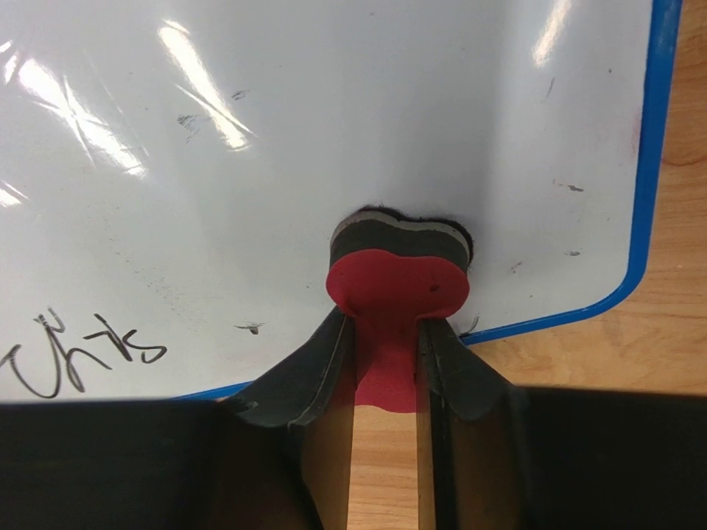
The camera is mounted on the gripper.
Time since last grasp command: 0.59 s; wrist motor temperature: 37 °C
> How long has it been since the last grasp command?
0.59 s
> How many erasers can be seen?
One
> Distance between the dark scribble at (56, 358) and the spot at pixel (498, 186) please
About 0.164m
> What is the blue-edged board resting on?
The blue-edged board is on a wooden surface.
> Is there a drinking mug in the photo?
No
